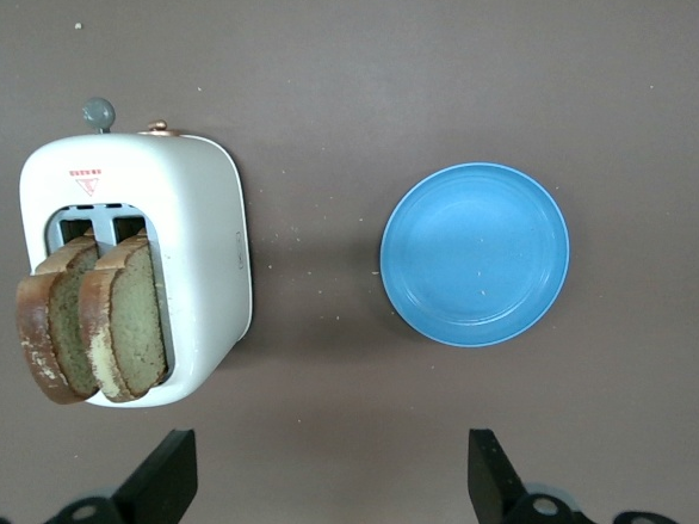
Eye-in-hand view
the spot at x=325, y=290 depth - 520 millimetres
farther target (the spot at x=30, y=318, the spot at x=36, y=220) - the spot at x=36, y=220
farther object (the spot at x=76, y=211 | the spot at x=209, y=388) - the spot at x=209, y=388
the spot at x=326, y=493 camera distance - 581 millimetres
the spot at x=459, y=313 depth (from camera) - 511 millimetres
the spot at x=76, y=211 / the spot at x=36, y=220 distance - 31 millimetres
